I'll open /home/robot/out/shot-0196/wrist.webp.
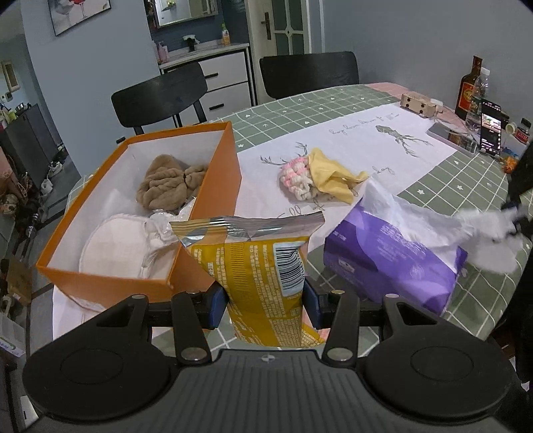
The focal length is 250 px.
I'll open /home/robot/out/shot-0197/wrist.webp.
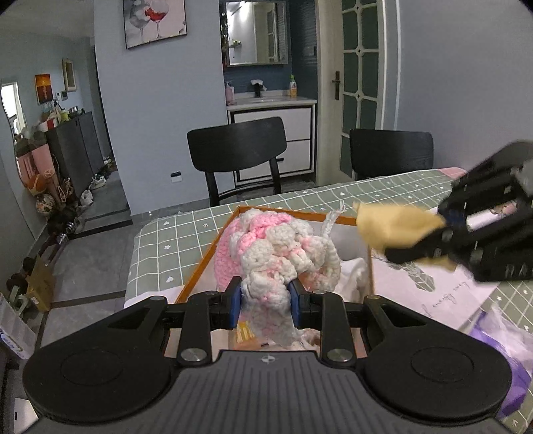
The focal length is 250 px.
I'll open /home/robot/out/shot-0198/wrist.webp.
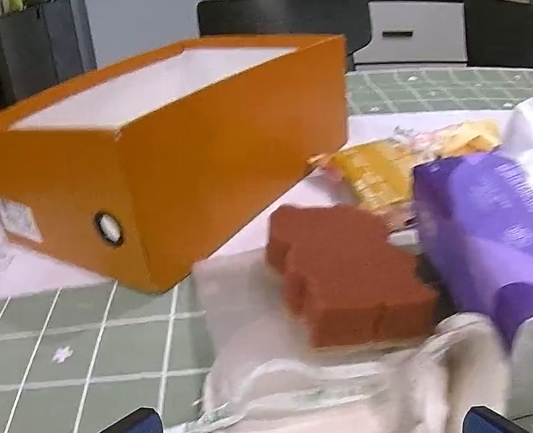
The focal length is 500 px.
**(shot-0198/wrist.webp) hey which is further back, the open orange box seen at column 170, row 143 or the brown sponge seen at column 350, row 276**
Probably the open orange box.

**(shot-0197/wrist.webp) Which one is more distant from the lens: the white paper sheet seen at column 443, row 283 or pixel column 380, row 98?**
pixel column 380, row 98

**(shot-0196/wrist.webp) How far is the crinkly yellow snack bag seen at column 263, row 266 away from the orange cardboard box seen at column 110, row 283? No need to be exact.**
Roughly 15 cm.

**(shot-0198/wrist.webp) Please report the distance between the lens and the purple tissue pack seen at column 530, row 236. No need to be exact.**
I'd estimate 20 cm.

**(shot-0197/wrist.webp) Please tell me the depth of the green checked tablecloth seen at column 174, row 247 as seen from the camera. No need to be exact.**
Roughly 48 cm from the viewpoint.

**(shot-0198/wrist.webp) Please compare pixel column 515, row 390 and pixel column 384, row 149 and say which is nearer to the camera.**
Pixel column 515, row 390 is nearer.

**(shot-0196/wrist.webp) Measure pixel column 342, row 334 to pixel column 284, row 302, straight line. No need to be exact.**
Best guess: 5 cm.

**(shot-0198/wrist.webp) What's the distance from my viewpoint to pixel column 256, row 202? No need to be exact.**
Maybe 39 cm.

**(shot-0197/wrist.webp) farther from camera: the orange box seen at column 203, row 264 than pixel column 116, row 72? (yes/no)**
no

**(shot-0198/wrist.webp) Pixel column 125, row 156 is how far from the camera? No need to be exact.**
It's about 27 cm away.

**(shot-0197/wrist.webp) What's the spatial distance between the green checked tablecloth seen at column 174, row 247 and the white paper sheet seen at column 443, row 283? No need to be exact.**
I get 52 cm.

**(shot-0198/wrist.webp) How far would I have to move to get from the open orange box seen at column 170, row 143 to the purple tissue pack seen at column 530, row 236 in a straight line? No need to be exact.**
Around 21 cm.

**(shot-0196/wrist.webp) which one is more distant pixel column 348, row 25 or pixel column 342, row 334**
I think pixel column 348, row 25.

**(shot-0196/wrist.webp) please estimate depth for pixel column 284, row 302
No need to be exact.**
The camera is 12 cm from pixel column 284, row 302.

